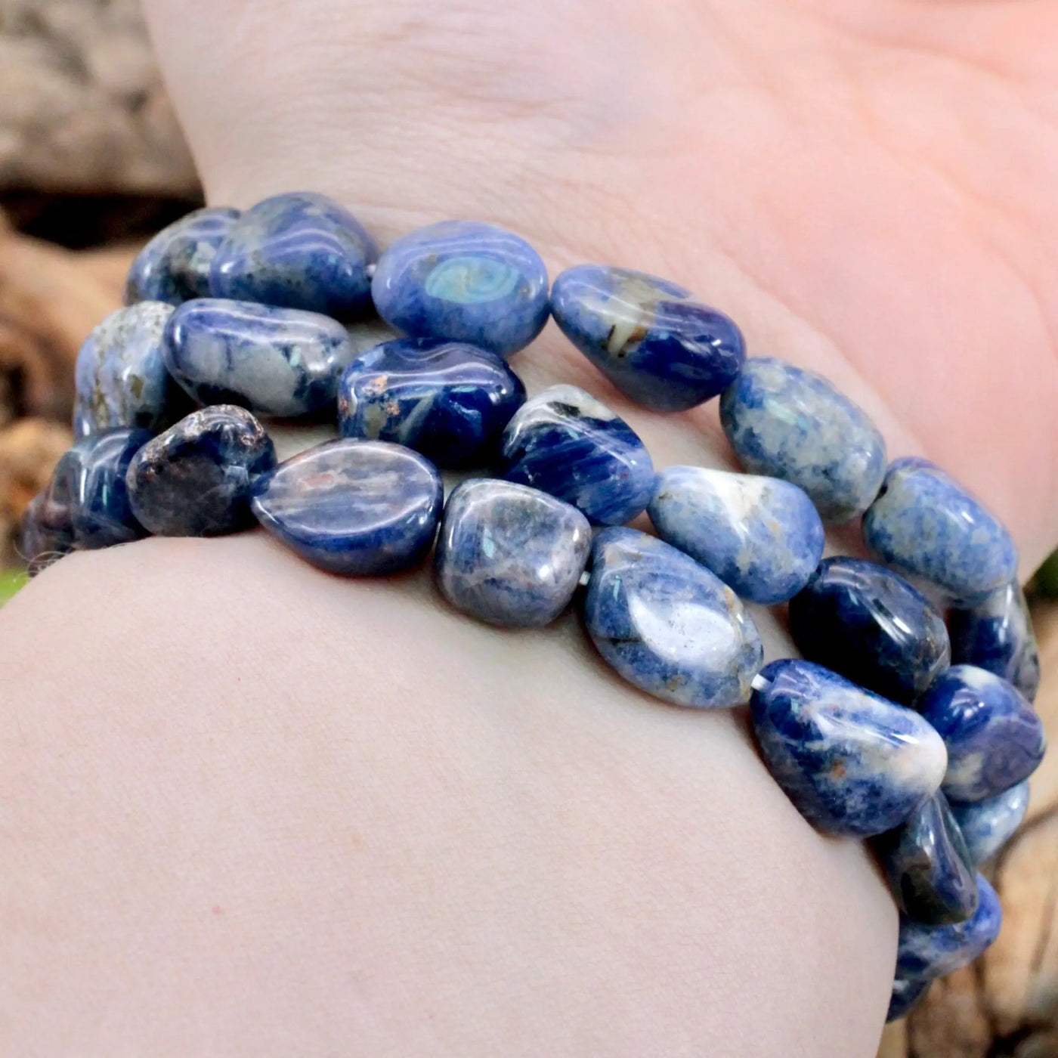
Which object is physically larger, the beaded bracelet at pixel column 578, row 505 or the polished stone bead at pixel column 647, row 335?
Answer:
beaded bracelet
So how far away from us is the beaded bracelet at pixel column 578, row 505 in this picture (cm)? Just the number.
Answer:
9.2
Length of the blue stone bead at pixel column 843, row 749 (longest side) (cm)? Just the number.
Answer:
1.3
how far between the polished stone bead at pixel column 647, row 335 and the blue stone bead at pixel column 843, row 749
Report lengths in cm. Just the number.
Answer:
3.1
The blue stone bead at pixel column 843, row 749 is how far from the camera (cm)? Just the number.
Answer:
8.9
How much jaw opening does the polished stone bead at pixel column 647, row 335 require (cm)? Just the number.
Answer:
0.8
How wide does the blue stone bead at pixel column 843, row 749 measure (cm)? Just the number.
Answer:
0.9
